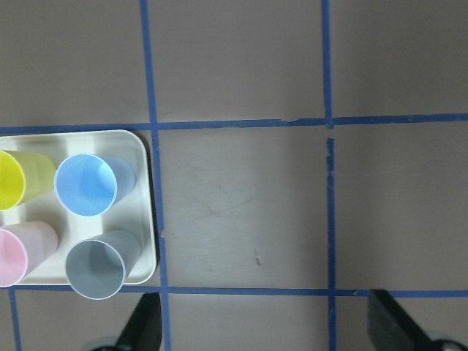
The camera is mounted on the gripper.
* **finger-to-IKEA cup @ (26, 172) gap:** 37.6 cm
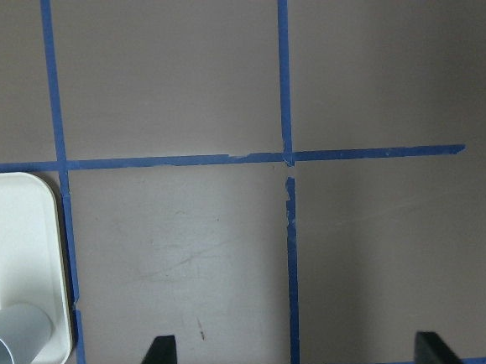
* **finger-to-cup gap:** 34.3 cm
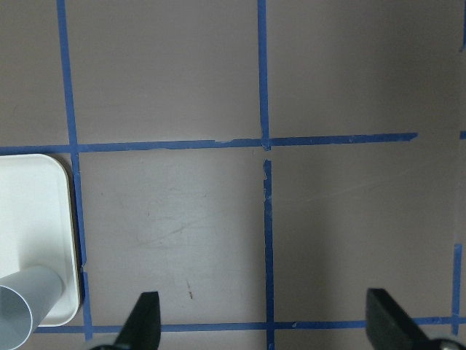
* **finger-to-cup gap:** 33.0 cm
